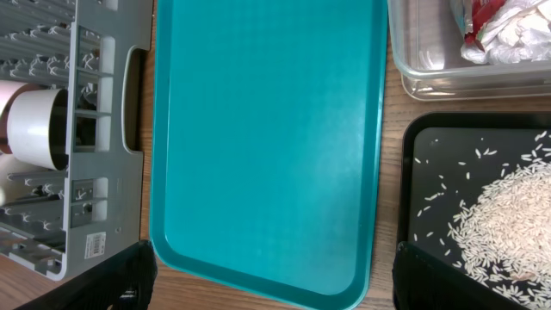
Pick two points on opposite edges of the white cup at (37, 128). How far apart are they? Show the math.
True size ≈ 10.0 cm
Edges: (37, 90), (37, 165)
Apparent size = 165 − 90 = 75 px
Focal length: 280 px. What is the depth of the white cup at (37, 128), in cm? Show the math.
Distance from the camera = focal length × true size / apparent size = 280 × 10.0 / 75 = 37.3 cm
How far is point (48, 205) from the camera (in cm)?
46.2
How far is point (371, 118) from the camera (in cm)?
28.4
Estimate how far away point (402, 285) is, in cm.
8.8
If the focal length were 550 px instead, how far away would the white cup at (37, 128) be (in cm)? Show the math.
Distance from the camera = focal length × true size / apparent size = 550 × 10.0 / 75 = 73.3 cm
